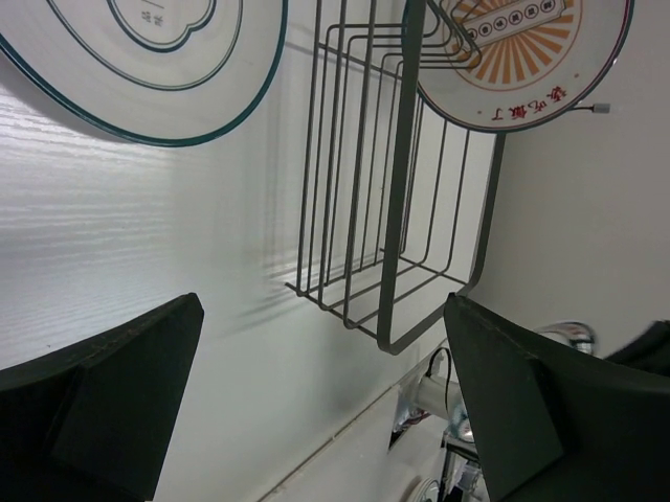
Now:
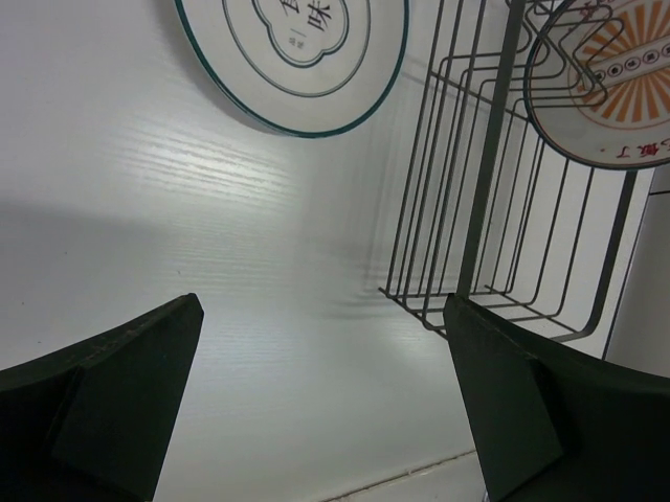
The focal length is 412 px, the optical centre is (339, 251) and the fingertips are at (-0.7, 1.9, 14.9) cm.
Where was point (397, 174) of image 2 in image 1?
[291, 151]
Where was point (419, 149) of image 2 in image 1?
[315, 127]
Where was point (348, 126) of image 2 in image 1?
[235, 120]
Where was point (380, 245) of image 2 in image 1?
[281, 235]
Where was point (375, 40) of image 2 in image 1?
[250, 6]
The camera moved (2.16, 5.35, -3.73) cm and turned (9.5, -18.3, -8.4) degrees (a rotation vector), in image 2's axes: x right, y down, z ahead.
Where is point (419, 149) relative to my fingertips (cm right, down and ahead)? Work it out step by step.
Match in image 1: (315, 127)
Lens distortion: small
Corrected for the turn = (315, 127) rotated by (-9.5, 18.3, 8.4) degrees = (461, 203)
Parallax in y = 203 - 149 = 54 px
Pixels from centre = 203 - 251 = -48 px
Depth = (focal length * move down - pixels from centre * move ahead) / parallax = (412 * 5.35 - (-48) * (-3.73)) / 54 = (2204.2 - 179.04) / 54 = 2025.16 / 54 = 37.5 cm
Right of the camera = (x - centre x) * depth / focal length = (419 - 339) * 37.5 / 412 = 7.3 cm
Down from the camera = (y - centre y) * depth / focal length = (149 - 251) * 37.5 / 412 = -9.3 cm
From the fingertips = (right, down, depth) - fingertips = (7.3, -9.3, 37.5) - (-0.7, 1.9, 14.9) = (8.0, -11.2, 22.6) cm
Between the fingers? no
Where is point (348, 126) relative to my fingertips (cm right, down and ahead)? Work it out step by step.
Match in image 1: (235, 120)
Lens distortion: small
Corrected for the turn = (235, 120) rotated by (-9.5, 18.3, 8.4) degrees = (384, 191)
Parallax in y = 191 - 126 = 65 px
Pixels from centre = 191 - 251 = -60 px
Depth = (focal length * move down - pixels from centre * move ahead) / parallax = (412 * 5.35 - (-60) * (-3.73)) / 65 = (2204.2 - 223.8) / 65 = 1980.4 / 65 = 30.5 cm
Right of the camera = (x - centre x) * depth / focal length = (348 - 339) * 30.5 / 412 = 0.7 cm
Down from the camera = (y - centre y) * depth / focal length = (126 - 251) * 30.5 / 412 = -9.3 cm
From the fingertips = (right, down, depth) - fingertips = (0.7, -9.3, 30.5) - (-0.7, 1.9, 14.9) = (1.4, -11.2, 15.6) cm
Between the fingers? no
